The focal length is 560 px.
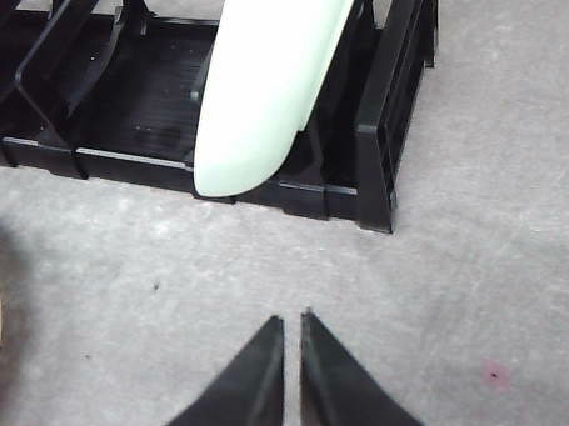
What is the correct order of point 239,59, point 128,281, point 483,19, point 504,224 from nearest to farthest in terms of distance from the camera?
point 239,59, point 504,224, point 128,281, point 483,19

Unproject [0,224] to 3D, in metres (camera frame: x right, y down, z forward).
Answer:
(-0.161, 0.006, 0.324)

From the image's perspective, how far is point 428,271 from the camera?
0.254m

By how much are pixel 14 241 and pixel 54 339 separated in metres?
0.069

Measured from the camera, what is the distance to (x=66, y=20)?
284mm

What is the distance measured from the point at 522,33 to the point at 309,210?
0.158 metres

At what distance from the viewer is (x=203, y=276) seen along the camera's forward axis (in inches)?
10.96

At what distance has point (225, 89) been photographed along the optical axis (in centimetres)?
15.8

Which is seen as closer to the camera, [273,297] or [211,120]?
[211,120]

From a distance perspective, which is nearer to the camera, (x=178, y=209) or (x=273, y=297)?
(x=273, y=297)

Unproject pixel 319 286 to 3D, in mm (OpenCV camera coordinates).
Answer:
(16, 34, 262)

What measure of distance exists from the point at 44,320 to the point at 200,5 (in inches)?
8.89

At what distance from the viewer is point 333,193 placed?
0.857 ft

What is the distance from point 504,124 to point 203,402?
243 millimetres

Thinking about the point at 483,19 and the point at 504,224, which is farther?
the point at 483,19

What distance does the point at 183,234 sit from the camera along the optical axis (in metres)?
0.293

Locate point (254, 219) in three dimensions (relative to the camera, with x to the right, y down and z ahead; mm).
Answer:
(-15, 3, 288)

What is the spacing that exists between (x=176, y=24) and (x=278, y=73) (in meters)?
0.218

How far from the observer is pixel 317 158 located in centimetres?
24.5

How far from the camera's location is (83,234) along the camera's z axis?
30.7 cm

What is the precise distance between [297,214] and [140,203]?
0.089 metres

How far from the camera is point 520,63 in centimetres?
30.0

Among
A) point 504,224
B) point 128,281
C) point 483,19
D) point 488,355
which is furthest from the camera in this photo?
point 483,19
